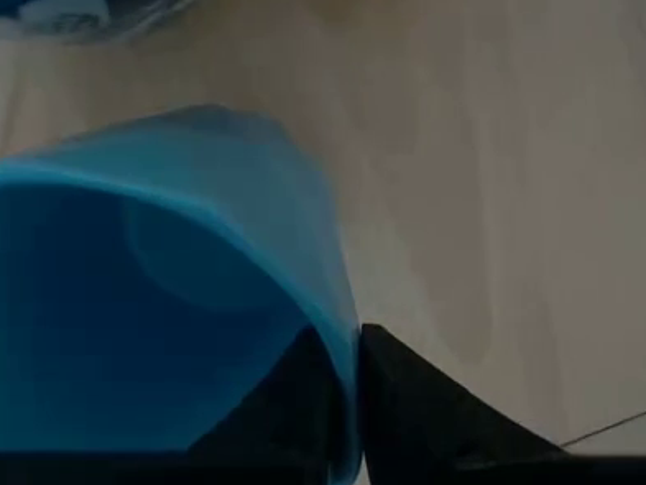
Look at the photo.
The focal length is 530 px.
**For this image, determine the depth of the spot at 472,109. No need to be exact.**
around 189 millimetres

**I'm checking: the spot at 318,20 further than 110 millimetres from the camera? Yes or no?**
yes

**Looking at this photo, what's the depth of the spot at 249,448? No need to be exact.**
around 59 millimetres

**What is the depth value of the spot at 295,140? No need to be exact.**
around 184 millimetres

**If you stretched a string from the spot at 249,448 straight to the spot at 222,76, how long would it be? No need to be exact.**
around 143 millimetres

**For this image, is the spot at 484,32 less than 80 millimetres away from the camera? Yes or no?**
no

